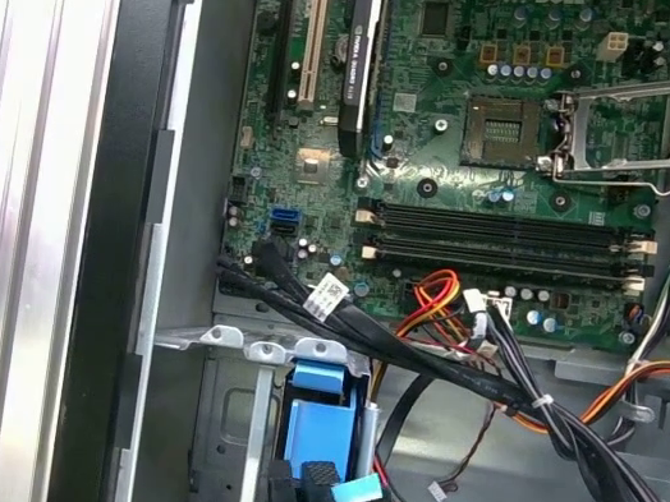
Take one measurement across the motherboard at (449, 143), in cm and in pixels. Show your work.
Real size ~ 23.7 cm
Opposite edges: (242, 120), (668, 168)
Apparent size = sqrt((668 - 242)**2 + (168 - 120)**2) = 429 px
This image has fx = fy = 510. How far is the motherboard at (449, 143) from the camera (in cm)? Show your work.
Depth = focal length * real size / apparent size = 510 * 23.7 / 429 = 28.2 cm
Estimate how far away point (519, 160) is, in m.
0.294
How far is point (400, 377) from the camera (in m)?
0.318
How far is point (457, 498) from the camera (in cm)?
30.9
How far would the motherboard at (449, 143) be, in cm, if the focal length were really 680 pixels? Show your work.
Depth = focal length * real size / apparent size = 680 * 23.7 / 429 = 37.6 cm
